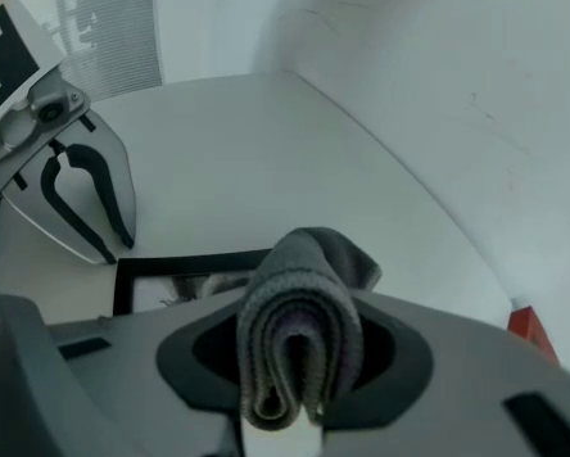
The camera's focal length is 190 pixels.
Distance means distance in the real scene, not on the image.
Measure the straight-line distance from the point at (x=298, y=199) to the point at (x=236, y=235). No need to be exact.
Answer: roughly 8 centimetres
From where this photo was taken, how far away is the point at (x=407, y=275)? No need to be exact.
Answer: roughly 19 centimetres
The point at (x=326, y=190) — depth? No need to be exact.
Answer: roughly 22 centimetres
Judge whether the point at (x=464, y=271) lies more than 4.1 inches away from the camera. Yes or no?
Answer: yes
